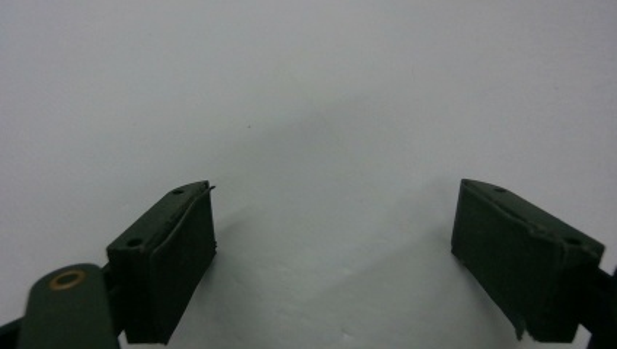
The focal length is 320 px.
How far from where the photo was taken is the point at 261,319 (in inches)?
3.60

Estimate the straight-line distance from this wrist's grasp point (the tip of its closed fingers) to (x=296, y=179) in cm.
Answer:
1.6

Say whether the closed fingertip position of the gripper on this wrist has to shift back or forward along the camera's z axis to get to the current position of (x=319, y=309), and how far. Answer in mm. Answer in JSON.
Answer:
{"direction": "back", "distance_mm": 20}

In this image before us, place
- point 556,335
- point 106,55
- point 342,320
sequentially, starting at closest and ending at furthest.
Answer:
point 556,335 < point 342,320 < point 106,55

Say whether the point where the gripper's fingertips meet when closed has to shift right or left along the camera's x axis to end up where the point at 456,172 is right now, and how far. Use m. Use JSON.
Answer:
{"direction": "right", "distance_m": 0.044}

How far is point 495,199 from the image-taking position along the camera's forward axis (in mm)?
73

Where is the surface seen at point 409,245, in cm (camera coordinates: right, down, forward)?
(3.3, 2.3, 10.2)

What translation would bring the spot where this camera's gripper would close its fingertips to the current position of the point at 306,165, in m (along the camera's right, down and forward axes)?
(-0.011, -0.010, 0.005)

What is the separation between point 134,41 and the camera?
156mm

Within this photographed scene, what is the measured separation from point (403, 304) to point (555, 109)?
10.7 centimetres

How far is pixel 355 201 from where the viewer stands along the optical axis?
110mm

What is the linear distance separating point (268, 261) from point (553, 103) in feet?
0.44

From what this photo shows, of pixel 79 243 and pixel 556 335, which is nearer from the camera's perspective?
pixel 556 335

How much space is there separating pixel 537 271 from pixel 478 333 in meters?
0.04

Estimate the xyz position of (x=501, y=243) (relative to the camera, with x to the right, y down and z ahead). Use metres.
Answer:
(0.044, 0.016, 0.070)

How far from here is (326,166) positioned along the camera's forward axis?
118 millimetres

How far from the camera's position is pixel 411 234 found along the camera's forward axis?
104 mm

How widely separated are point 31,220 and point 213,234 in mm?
69

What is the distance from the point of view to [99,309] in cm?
5.0

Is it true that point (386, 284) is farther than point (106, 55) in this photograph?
No

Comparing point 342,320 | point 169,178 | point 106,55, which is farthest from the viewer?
point 106,55

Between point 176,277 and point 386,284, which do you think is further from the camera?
point 386,284

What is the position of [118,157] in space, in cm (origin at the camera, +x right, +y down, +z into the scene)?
(-7.3, -0.6, 12.1)

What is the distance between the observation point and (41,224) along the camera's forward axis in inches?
4.22

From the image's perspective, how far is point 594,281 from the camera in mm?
57

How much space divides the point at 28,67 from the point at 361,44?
0.16 metres

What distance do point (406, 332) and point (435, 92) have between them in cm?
9.7
